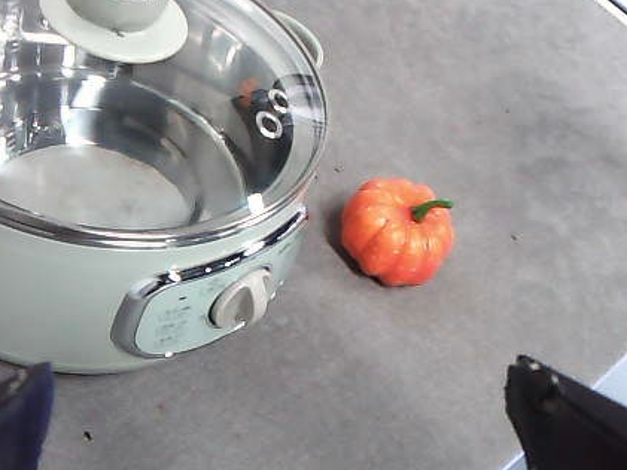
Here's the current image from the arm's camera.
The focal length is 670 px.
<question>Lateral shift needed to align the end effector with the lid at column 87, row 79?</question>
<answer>132 mm left or so.</answer>
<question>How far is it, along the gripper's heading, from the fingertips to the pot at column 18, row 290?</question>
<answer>Around 167 mm forward.</answer>
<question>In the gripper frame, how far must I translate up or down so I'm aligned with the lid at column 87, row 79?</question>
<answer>17 mm up.</answer>
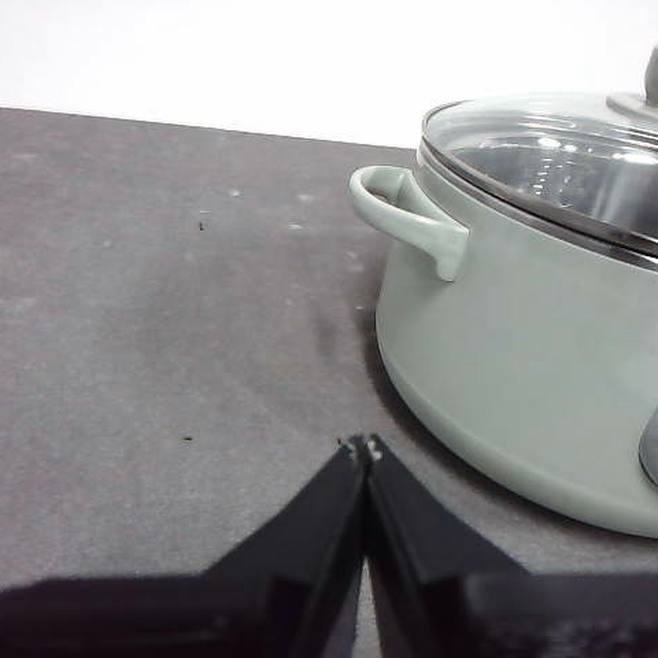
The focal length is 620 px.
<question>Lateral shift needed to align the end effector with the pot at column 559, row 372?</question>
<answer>75 mm right or so.</answer>
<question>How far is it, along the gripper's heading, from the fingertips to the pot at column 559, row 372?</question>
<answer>Around 103 mm forward.</answer>
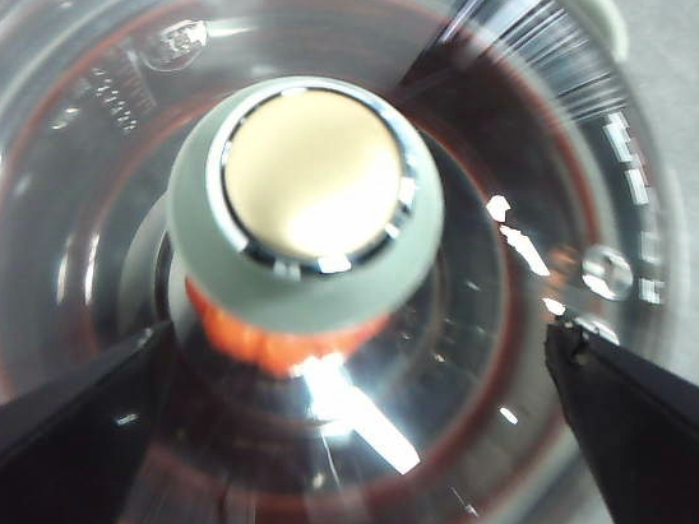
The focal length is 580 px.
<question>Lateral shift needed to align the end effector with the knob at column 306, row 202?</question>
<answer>13 mm left or so.</answer>
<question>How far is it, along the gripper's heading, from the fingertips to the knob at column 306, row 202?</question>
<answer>Around 10 mm forward.</answer>
